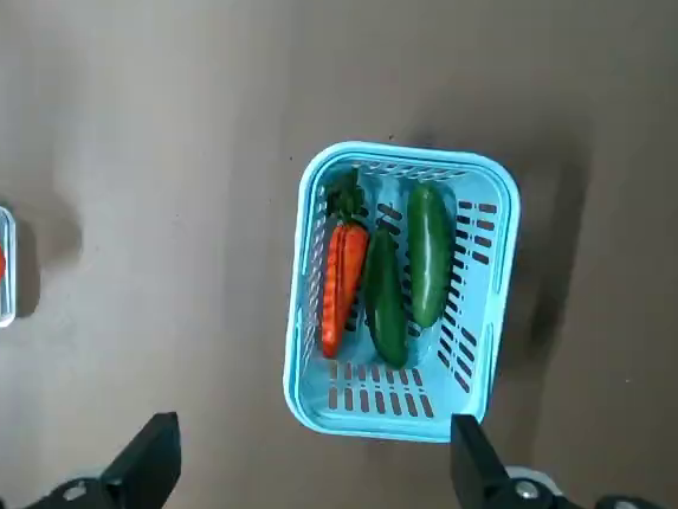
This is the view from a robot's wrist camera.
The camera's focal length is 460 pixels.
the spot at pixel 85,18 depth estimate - 20.6 inches.
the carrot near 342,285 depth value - 21.1 inches.
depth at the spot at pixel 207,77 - 21.0 inches.
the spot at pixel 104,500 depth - 3.7 inches.
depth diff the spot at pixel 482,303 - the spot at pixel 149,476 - 13.1 inches.
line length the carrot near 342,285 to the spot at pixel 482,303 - 6.4 inches.
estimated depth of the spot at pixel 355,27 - 20.8 inches.
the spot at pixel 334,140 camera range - 21.5 inches.
